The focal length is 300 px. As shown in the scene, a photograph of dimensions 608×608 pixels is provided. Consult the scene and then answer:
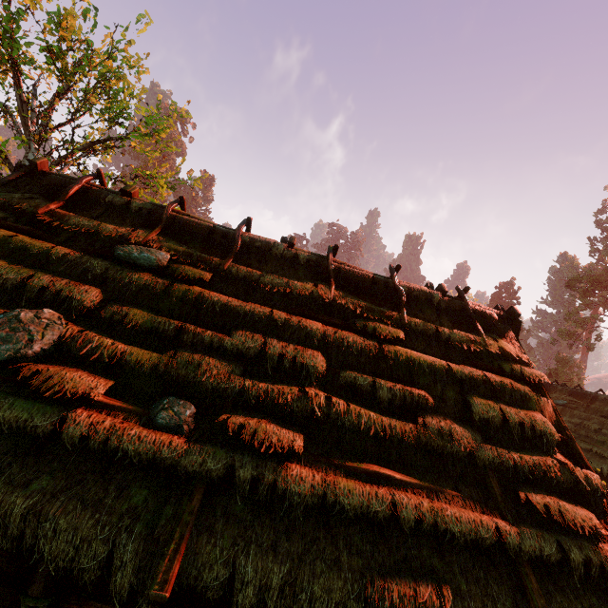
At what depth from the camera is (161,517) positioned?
311cm

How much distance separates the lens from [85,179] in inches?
275

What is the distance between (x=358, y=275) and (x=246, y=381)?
4026mm

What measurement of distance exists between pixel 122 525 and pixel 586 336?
83.4 meters

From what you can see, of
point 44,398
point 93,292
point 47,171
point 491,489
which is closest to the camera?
point 44,398

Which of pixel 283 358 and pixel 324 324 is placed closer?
pixel 283 358

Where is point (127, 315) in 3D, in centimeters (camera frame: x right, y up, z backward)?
(-276, -19, -476)

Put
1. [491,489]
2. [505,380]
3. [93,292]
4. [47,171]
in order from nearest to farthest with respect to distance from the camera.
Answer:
[491,489]
[93,292]
[505,380]
[47,171]

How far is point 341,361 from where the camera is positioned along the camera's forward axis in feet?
17.7

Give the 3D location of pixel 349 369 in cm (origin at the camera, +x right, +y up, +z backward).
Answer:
(78, -113, -527)

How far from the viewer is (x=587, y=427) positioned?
2089cm

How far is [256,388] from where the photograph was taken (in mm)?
4422

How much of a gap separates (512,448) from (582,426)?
23.5m

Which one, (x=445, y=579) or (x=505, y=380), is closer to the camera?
(x=445, y=579)

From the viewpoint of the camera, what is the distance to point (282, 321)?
5.53 metres

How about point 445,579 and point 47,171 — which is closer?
point 445,579

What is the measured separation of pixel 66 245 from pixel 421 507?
23.8 ft

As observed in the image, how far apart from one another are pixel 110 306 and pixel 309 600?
4.67m

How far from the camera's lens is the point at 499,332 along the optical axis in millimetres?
7488

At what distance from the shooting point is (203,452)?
3580mm

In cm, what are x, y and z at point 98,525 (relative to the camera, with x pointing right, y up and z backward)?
(-202, -217, -298)

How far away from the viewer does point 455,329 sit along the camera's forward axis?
7074 mm

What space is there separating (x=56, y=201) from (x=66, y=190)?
0.36m
